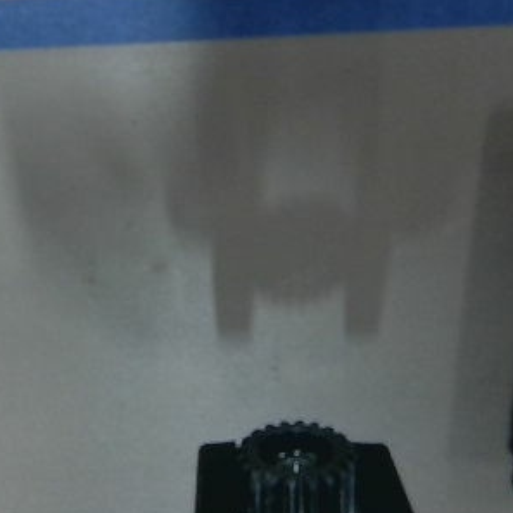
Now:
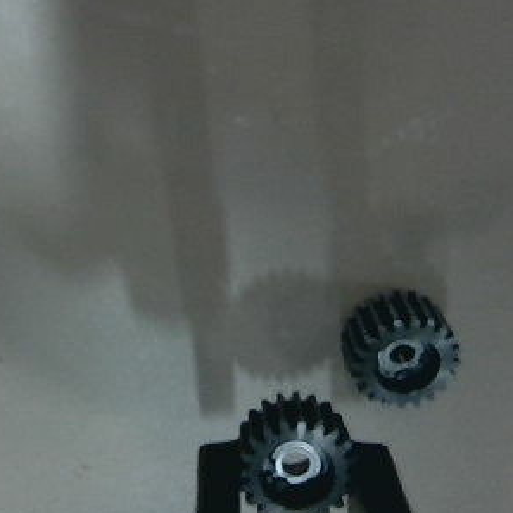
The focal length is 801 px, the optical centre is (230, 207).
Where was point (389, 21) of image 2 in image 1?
[270, 199]
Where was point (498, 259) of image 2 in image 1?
[374, 390]
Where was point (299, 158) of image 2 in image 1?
[200, 300]
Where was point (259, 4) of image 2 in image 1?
[163, 182]
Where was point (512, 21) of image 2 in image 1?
[374, 204]
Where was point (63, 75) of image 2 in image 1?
[6, 228]
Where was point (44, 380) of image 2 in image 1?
out of view
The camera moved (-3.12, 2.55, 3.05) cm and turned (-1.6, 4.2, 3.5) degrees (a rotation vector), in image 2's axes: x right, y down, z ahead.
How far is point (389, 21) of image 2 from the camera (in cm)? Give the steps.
In image 1: (270, 199)
Lens distortion: small
Corrected for the turn = (270, 199) rotated by (1.6, -4.2, -3.5) degrees = (210, 176)
Disparity in x = 210 − 389 = -179 px
Pixels from centre = 210 − 230 = -20 px
Depth = (focal length × move right − pixels from centre × move ahead) ÷ disparity = (801 × (-3.12) − (-20) × 3.05) ÷ (-179) = (-2499.12 − (-61)) ÷ (-179) = -2438.12 ÷ (-179) = 13.6 cm
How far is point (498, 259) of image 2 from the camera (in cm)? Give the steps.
In image 1: (374, 390)
Lens distortion: small
Corrected for the turn = (374, 390) rotated by (1.6, -4.2, -3.5) degrees = (323, 358)
Disparity in x = 323 − 498 = -175 px
Pixels from centre = 323 − 230 = 93 px
Depth = (focal length × move right − pixels from centre × move ahead) ÷ disparity = (801 × (-3.12) − 93 × 3.05) ÷ (-175) = (-2499.12 − 283.65) ÷ (-175) = -2782.77 ÷ (-175) = 15.9 cm
